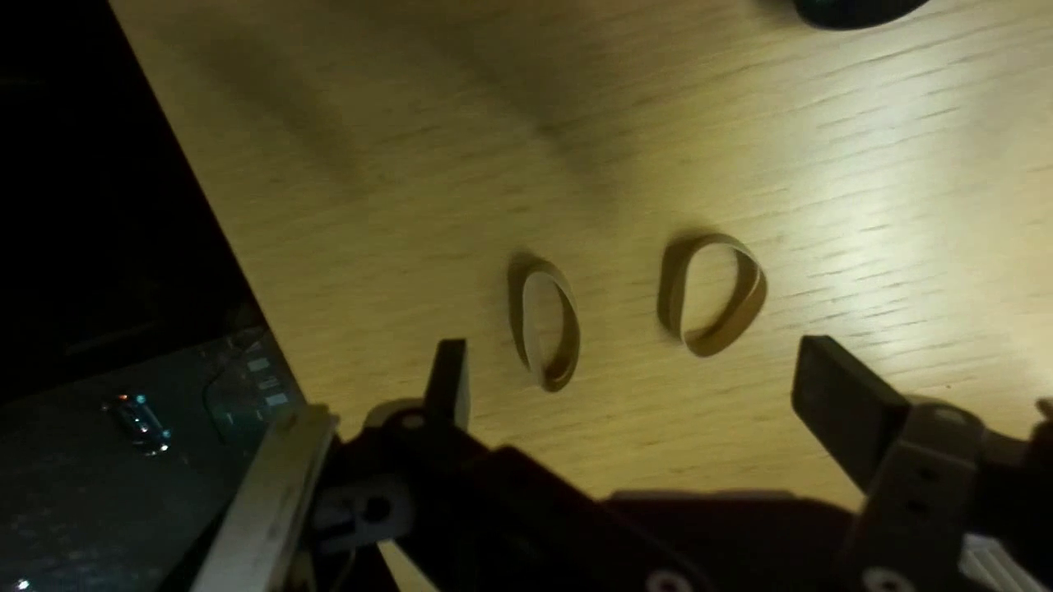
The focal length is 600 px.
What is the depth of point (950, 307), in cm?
24.1
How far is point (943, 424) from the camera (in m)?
0.11
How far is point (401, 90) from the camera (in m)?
0.23
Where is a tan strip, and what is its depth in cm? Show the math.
Location: (707, 339)
Edges: (667, 327), (748, 250)
Apparent span = √((748 - 667)² + (327 - 250)²) = 112 px
True span ≈ 4.5 cm
Depth = focal length · true span / apparent span = 600 · 4.5 / 112 = 24.1 cm
